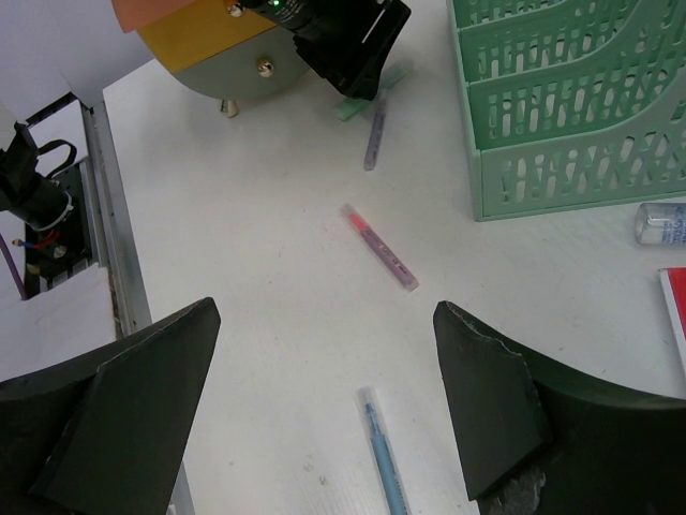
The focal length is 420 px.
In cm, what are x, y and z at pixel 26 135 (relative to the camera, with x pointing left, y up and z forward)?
(38.5, 15.5, 50.3)

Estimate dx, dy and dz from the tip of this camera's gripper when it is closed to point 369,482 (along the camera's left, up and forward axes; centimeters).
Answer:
(-2.5, -14.4, 15.8)

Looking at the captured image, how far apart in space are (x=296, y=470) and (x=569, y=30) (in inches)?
18.05

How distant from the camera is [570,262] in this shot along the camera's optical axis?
1.130ft

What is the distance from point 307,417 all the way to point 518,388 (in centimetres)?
28.8

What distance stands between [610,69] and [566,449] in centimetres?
37.3

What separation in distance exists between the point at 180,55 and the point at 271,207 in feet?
0.697

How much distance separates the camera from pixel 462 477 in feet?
0.954

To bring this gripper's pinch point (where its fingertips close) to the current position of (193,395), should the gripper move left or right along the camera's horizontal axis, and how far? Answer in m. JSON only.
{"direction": "left", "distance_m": 0.040}

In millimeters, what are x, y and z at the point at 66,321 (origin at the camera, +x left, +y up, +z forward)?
(322, -67, 484)

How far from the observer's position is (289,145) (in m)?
0.522

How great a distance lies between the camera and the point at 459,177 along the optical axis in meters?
0.421

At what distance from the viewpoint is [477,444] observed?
0.350 feet

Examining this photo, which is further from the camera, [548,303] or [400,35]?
[400,35]

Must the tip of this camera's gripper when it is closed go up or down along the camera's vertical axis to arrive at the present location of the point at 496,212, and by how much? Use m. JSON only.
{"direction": "up", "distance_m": 0.062}

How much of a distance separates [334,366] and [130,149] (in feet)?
1.602

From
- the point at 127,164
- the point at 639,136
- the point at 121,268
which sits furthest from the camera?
the point at 127,164

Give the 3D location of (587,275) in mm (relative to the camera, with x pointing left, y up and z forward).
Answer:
(-197, -9, 335)

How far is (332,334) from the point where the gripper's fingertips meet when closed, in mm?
231

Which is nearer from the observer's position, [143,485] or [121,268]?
[143,485]

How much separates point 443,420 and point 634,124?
24.8 centimetres

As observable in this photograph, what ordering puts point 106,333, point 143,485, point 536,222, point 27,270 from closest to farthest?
point 143,485 → point 536,222 → point 106,333 → point 27,270

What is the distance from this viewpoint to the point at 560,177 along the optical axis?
334 mm

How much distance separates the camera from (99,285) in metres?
0.497

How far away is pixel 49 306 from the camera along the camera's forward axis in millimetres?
506

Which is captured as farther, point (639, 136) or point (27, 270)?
point (27, 270)

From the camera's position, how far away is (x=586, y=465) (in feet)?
0.202
